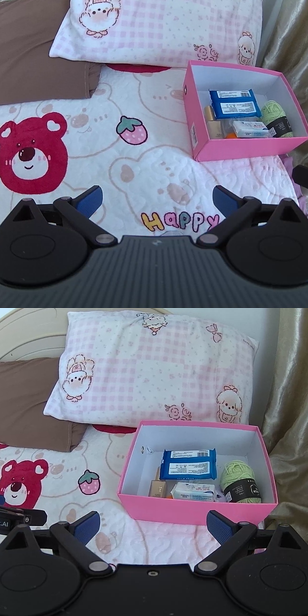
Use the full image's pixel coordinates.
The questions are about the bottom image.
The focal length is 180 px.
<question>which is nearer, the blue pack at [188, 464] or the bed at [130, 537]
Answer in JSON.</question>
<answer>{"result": "bed"}</answer>
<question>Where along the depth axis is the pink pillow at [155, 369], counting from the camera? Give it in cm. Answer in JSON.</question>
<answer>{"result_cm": 49.7}</answer>
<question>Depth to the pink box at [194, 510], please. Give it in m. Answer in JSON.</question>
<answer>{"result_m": 0.312}</answer>
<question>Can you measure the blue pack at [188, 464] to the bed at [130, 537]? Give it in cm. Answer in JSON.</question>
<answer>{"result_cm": 20.3}</answer>
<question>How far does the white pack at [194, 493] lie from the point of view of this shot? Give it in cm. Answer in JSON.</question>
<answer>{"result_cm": 33.9}</answer>
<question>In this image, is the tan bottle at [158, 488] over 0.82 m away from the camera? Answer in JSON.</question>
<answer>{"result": false}</answer>
